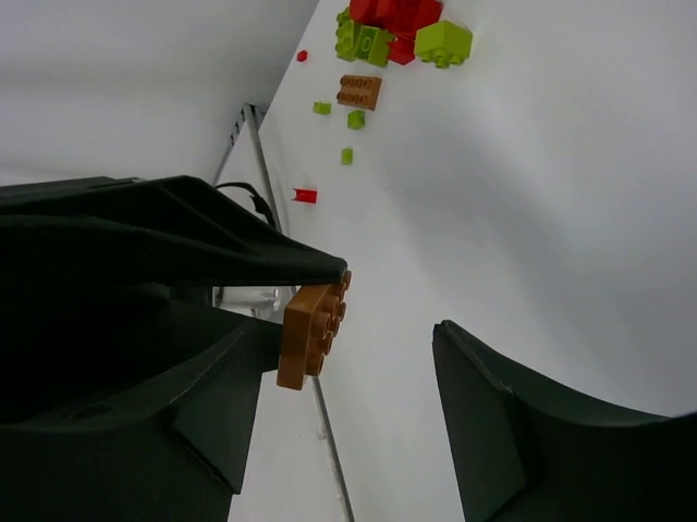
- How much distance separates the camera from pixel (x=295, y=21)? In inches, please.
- About 25.7 in.
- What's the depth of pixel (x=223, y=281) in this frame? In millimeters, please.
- About 147 mm.
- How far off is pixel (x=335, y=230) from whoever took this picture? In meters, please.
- It's roughly 0.489 m from the lens.
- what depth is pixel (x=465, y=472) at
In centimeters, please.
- About 11.1 cm.
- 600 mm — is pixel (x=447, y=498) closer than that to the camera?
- yes
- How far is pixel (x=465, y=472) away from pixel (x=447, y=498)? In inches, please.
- Approximately 10.3 in.
